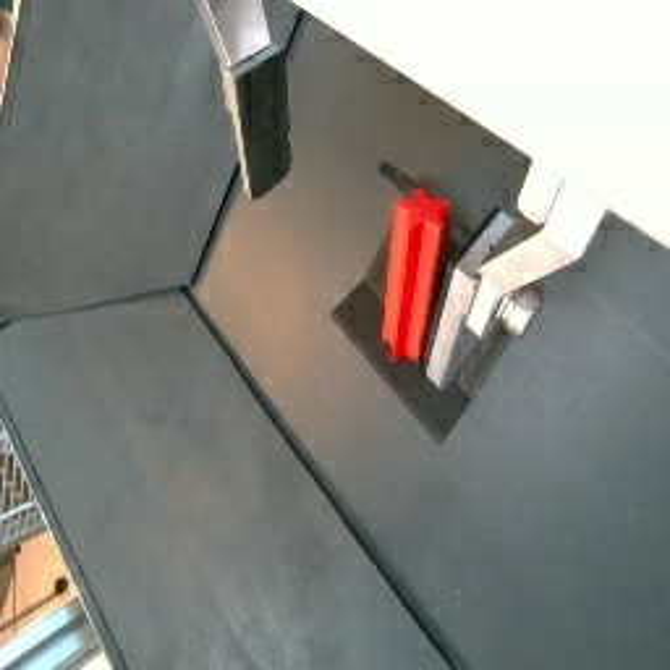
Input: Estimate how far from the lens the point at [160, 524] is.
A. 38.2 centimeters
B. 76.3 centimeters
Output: A
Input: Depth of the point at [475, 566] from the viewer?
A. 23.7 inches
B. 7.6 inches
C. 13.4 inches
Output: C
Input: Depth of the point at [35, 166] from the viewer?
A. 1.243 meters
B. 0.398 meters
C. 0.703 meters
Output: B
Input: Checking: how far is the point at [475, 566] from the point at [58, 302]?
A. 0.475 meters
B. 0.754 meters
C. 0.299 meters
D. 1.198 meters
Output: A
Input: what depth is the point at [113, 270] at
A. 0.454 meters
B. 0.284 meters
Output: A
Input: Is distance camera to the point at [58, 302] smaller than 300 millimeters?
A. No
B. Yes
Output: A
